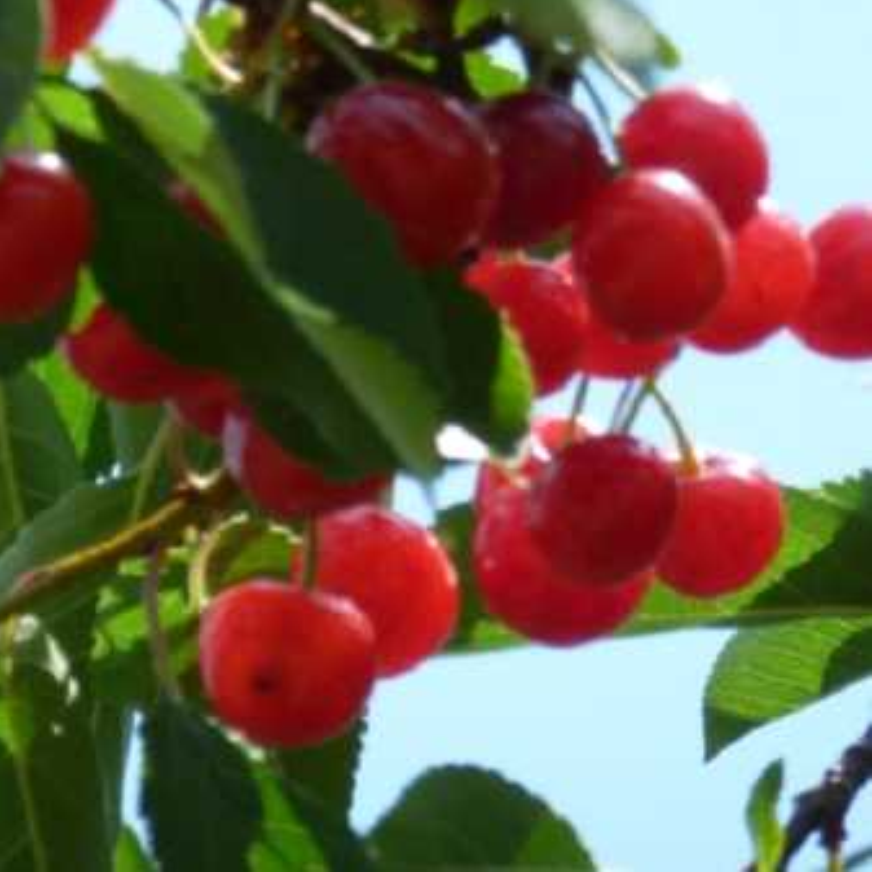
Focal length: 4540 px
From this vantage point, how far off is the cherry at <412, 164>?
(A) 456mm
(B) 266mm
A
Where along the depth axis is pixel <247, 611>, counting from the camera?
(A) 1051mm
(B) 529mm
B
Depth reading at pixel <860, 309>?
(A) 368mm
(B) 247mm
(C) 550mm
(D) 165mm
C
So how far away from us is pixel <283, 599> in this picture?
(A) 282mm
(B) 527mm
B
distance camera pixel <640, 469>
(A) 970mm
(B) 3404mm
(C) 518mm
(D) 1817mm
C
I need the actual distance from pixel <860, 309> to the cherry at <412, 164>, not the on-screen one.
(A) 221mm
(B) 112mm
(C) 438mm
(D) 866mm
B
